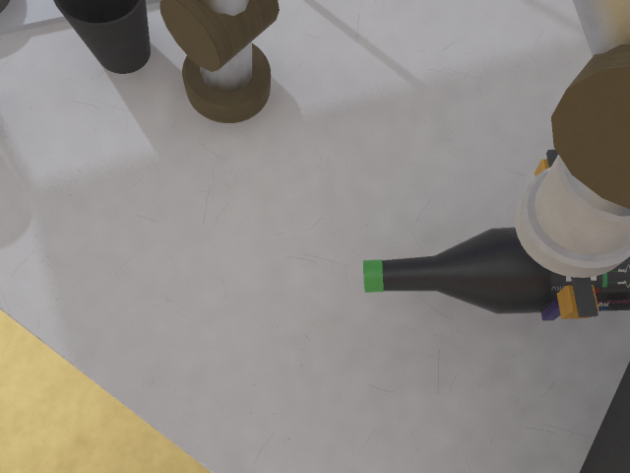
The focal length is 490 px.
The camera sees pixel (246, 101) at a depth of 55.1 cm.
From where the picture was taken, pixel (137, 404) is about 48.1 cm away.
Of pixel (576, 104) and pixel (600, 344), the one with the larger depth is pixel (600, 344).
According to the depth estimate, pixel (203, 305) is 51.5 cm from the camera.
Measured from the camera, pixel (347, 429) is 49.5 cm away.
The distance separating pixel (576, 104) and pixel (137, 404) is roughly 45.2 cm.
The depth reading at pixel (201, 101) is 54.8 cm.
